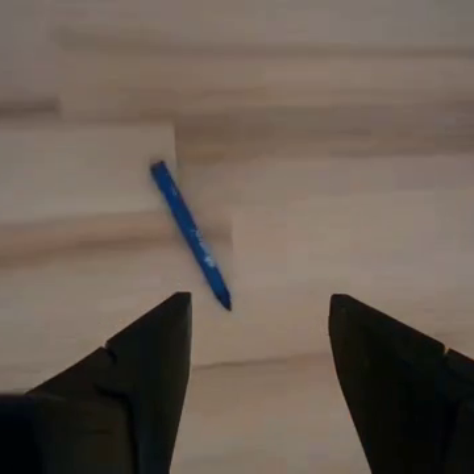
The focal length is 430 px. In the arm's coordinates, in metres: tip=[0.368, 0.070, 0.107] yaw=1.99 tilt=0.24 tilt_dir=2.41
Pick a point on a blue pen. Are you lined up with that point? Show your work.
Blue pen: at (190, 231)
Going straight down, the gripper lands at: (197, 222)
Error right in the picture ≈ -0.003 m
Error up in the picture ≈ -0.005 m
Picture right, in the arm's axes = (cos(yaw), sin(yaw)) = (cos(1.99), sin(1.99)) = (-0.407, 0.913)
Picture up, in the arm's axes = (-sin(yaw), cos(yaw)) = (-0.913, -0.407)
Move = error right * picture right + error up * picture up = -0.003 * (-0.407, 0.913) + (-0.005) * (-0.913, -0.407) = (0.006, -0.001) m
Goal = tip + move = (0.368, 0.070) + (0.006, -0.001) = (0.374, 0.069) m
Distance to move = sqrt(0.006^2 + (-0.001)^2) = 0.006 m
Lined up (within 0.02 m)? 0.006 < 0.02, so yes
